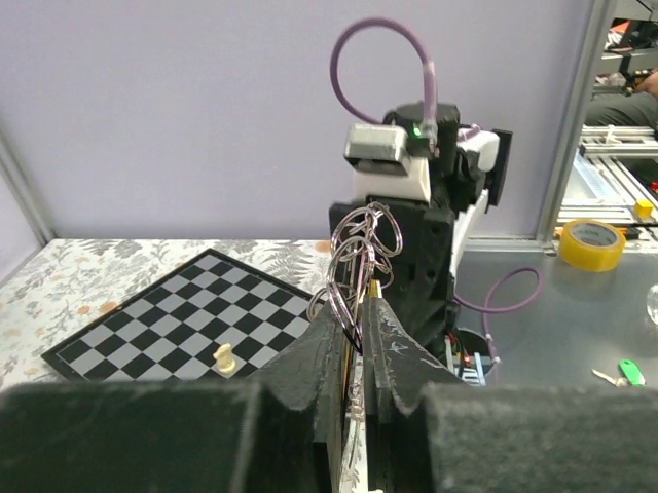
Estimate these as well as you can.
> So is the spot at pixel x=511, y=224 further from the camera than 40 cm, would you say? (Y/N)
Y
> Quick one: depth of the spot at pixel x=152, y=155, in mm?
Close to 860 mm.
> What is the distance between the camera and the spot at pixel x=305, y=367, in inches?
The spot at pixel x=305, y=367 sits about 3.3 in away.
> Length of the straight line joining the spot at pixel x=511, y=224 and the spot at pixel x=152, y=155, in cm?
I get 70.1 cm.
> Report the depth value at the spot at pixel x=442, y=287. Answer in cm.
Looks like 33.7 cm.
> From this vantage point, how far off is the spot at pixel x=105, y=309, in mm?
Somewhere near 778 mm.
